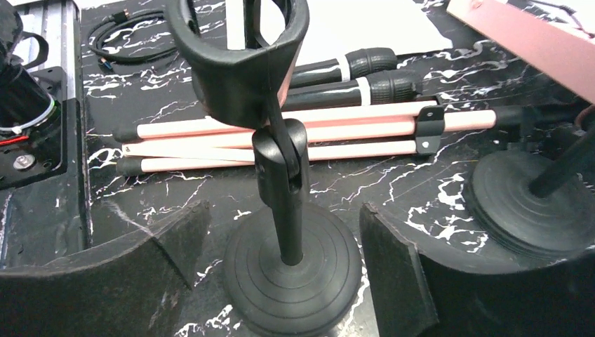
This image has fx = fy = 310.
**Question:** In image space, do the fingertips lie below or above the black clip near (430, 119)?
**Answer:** below

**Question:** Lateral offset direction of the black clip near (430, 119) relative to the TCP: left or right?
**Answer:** right

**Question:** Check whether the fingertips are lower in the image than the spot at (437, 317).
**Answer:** no

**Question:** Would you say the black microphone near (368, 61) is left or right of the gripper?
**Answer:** right

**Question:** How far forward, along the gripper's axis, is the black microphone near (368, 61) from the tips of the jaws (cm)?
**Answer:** approximately 24.6 cm

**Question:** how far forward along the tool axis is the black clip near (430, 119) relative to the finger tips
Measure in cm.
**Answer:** approximately 14.3 cm

